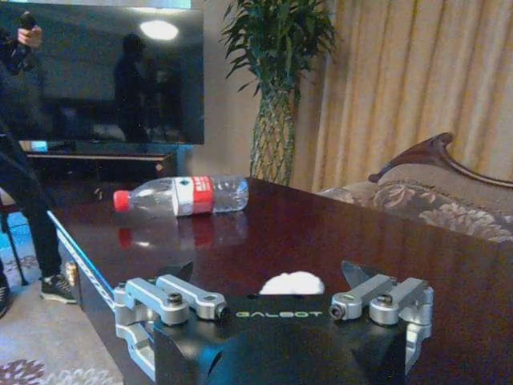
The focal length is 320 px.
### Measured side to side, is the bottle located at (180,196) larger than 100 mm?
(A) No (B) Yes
A

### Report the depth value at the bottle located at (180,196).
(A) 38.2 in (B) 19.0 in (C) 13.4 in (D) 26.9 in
B

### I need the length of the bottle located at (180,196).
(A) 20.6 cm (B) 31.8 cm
A

